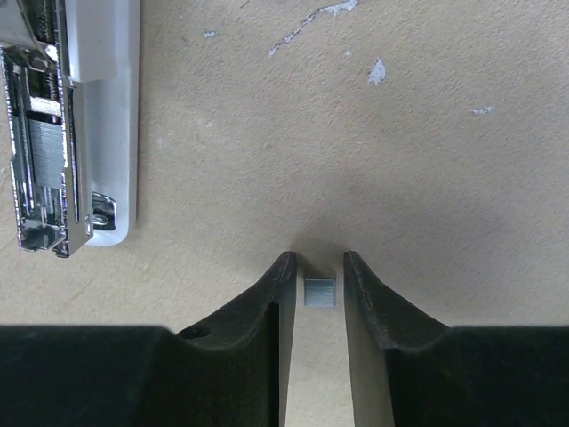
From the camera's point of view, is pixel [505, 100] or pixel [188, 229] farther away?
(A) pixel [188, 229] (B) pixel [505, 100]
A

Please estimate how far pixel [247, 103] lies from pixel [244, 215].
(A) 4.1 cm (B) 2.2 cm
A

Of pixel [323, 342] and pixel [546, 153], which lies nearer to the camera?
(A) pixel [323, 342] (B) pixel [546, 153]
B

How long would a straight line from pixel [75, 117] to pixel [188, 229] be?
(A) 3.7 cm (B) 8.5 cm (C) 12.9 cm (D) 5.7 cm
D

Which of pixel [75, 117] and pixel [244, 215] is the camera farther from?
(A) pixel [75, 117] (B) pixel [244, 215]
B

